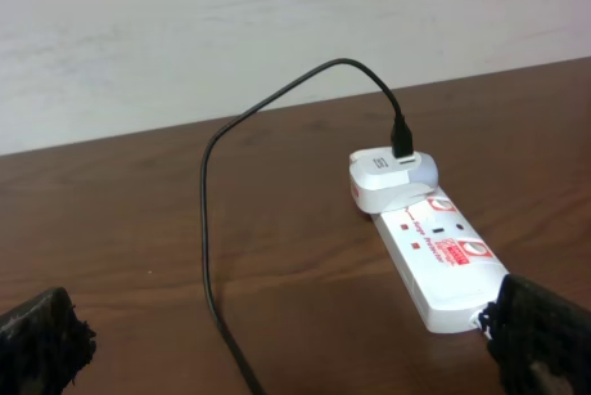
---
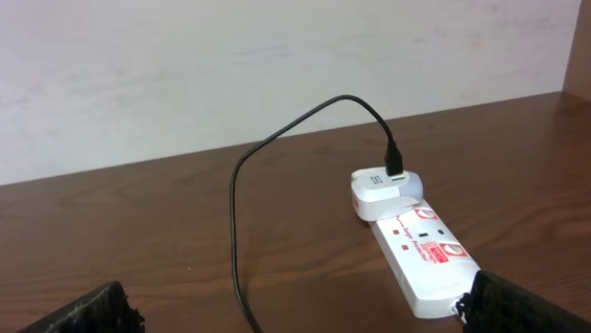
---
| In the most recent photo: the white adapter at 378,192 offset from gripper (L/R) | Right 3 inches. |
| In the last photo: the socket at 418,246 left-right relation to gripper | Right. |
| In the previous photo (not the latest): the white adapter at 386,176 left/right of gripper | Right. |
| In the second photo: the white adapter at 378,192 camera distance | 13 inches. |
